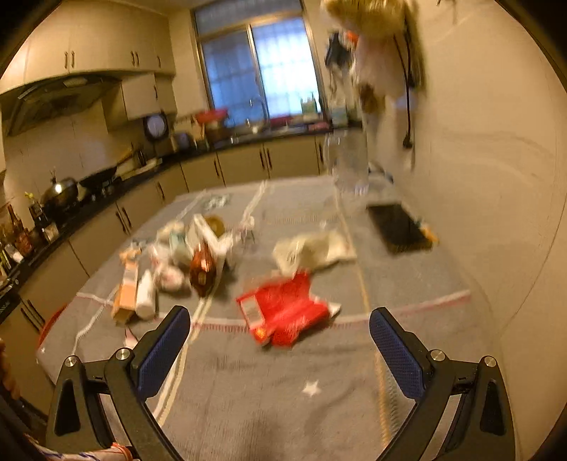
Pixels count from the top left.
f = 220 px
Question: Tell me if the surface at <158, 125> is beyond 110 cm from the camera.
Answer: yep

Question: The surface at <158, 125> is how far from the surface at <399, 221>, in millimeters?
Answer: Roughly 2050 mm.

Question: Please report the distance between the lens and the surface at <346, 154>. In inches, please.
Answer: 18.4 in or so.

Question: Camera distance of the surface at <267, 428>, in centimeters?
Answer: About 13.2 cm.

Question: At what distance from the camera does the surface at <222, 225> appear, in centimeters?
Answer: That's 41.6 cm.

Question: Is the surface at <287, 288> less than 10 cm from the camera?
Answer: nope

